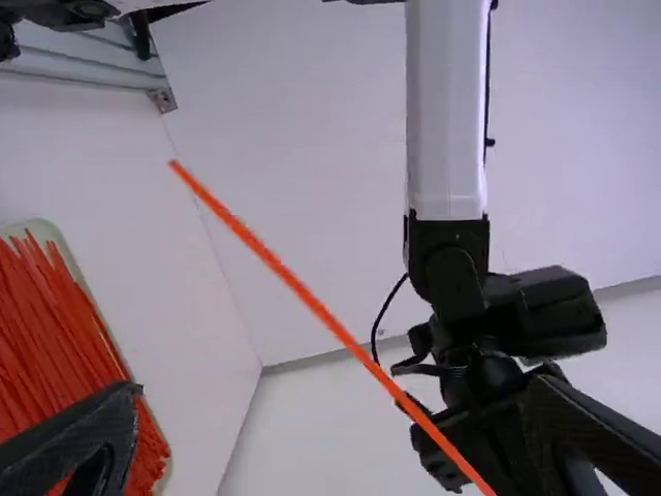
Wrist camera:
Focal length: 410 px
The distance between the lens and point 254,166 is 83.0 cm.
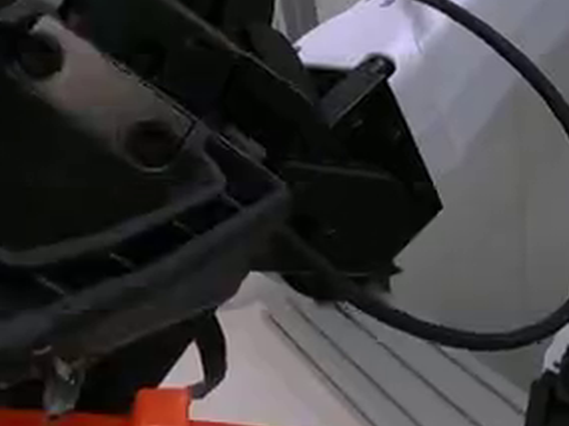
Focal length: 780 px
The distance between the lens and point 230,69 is 15.8 cm.
